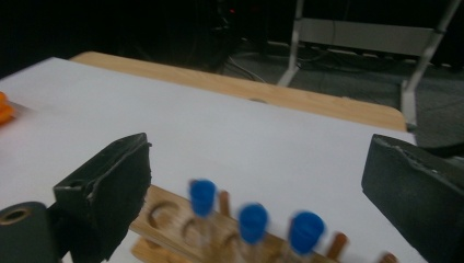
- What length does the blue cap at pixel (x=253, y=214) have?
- 0.021m
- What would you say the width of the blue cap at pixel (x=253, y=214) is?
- 0.014m
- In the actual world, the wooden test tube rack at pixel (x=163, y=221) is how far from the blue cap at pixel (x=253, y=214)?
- 0.076m
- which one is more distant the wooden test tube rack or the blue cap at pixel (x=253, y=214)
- The wooden test tube rack
